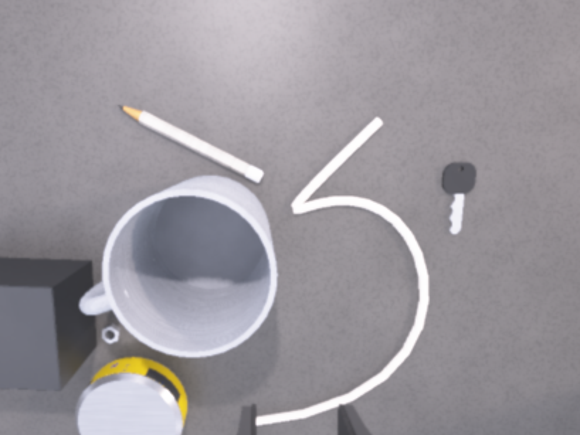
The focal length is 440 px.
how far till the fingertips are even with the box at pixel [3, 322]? 179mm
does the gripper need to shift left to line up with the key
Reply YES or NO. NO
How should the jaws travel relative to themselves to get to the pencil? 51mm left, 73mm up and 236mm forward
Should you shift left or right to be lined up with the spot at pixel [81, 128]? left
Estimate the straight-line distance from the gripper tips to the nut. 289mm
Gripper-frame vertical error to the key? 40mm up
